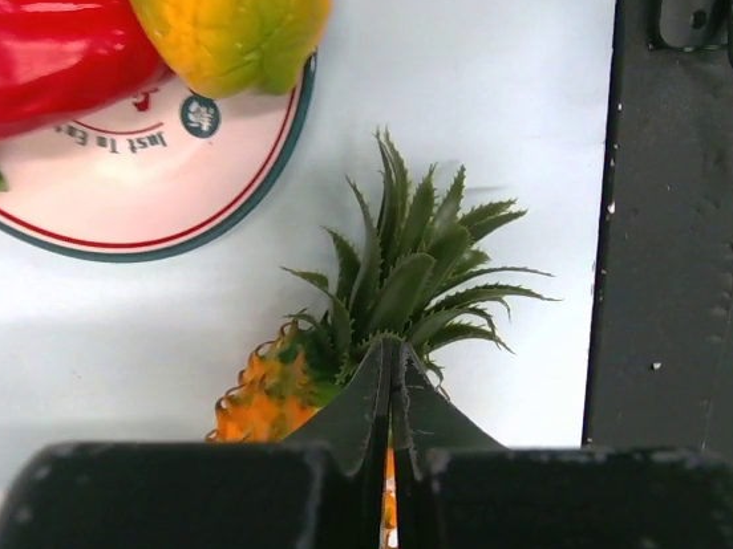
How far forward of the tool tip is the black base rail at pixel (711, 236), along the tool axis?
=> The gripper's remaining advance to be level with the black base rail at pixel (711, 236) is 8.9 cm.
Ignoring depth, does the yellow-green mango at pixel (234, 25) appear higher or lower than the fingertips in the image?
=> In the image, the yellow-green mango at pixel (234, 25) appears higher than the fingertips.
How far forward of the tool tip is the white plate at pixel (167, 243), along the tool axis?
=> The gripper's remaining advance to be level with the white plate at pixel (167, 243) is 8.9 cm.
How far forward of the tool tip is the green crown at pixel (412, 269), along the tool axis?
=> The gripper's remaining advance to be level with the green crown at pixel (412, 269) is 5.8 cm.
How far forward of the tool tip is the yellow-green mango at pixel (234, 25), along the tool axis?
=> The gripper's remaining advance to be level with the yellow-green mango at pixel (234, 25) is 7.6 cm.
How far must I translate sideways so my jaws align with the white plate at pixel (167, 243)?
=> The horizontal offset in the image from the tool tip to the white plate at pixel (167, 243) is 10.3 cm to the left.
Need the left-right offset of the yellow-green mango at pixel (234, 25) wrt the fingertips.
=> The lateral move that lines the hand up with the yellow-green mango at pixel (234, 25) is 4.5 cm to the left.
